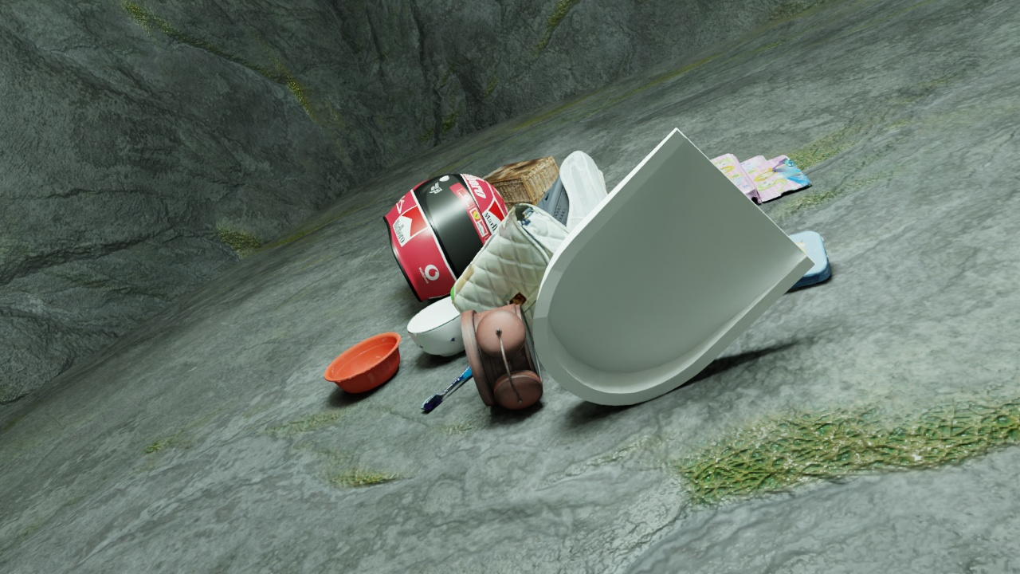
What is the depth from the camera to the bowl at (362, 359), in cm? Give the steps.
Edges: (324, 378), (401, 337)
Actual size parallel to the image plane: about 13.4 cm
Apparent size = sqrt((401 - 324)^2 + (378 - 337)^2) = 87 px
Focal length: about 730 px
Distance from the camera = focal length * actual size / apparent size = 730 * 13.4 / 87 = 112.4 cm
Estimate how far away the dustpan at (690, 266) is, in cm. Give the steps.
Edges: (558, 383), (749, 198)
Actual size parallel to the image plane: about 26.5 cm
Apparent size = sqrt((749 - 558)^2 + (383 - 198)^2) = 266 px
Distance from the camera = focal length * actual size / apparent size = 730 * 26.5 / 266 = 72.7 cm
